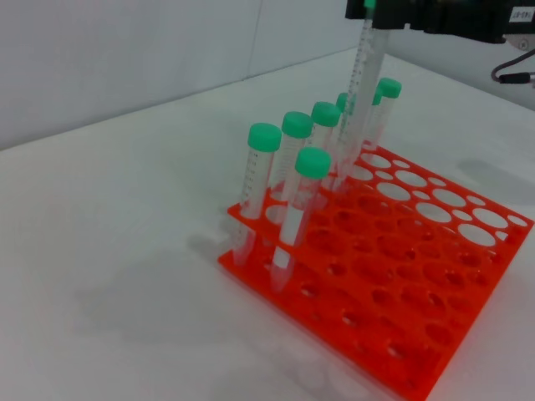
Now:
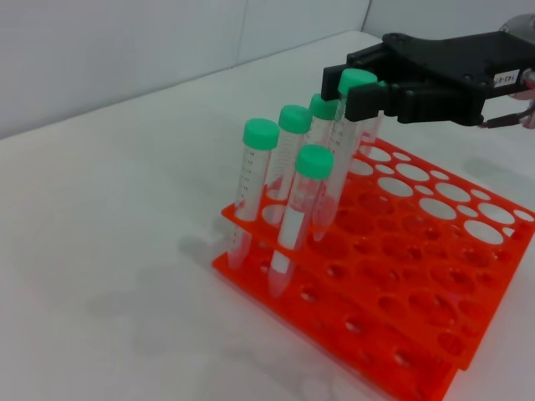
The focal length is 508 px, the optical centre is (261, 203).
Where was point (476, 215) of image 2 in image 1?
[471, 219]
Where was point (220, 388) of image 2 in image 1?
[223, 372]
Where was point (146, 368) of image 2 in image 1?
[155, 353]
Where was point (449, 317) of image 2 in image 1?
[439, 311]
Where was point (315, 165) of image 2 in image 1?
[314, 166]
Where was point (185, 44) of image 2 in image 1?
[197, 56]
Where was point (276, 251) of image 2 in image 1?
[277, 248]
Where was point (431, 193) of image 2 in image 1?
[428, 198]
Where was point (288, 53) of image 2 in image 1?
[296, 66]
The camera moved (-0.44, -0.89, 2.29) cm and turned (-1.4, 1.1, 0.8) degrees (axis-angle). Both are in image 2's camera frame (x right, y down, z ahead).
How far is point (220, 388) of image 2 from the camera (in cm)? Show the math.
Same point in image 1: (223, 372)
Lens distortion: small
With the camera's turn undone = (223, 372) rotated by (1.4, -1.1, -0.8) degrees = (216, 359)
Shift in y = 359 − 388 = -29 px
Pixels from centre = 359 − 203 = 156 px
Depth = (focal length × move down − pixels from centre × move ahead) / shift = (508 × (-0.89) − 156 × 2.29) / (-29) = (-452.12 − 357.24) / (-29) = -809.36 / (-29) = 27.9 cm
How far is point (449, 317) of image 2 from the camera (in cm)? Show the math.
Same point in image 1: (439, 311)
Lens distortion: small
With the camera's turn undone = (439, 311) rotated by (1.4, -1.1, -0.8) degrees = (429, 295)
Shift in y = 295 − 317 = -22 px
Pixels from centre = 295 − 203 = 92 px
Depth = (focal length × move down − pixels from centre × move ahead) / shift = (508 × (-0.89) − 92 × 2.29) / (-22) = (-452.12 − 210.68) / (-22) = -662.8 / (-22) = 30.1 cm
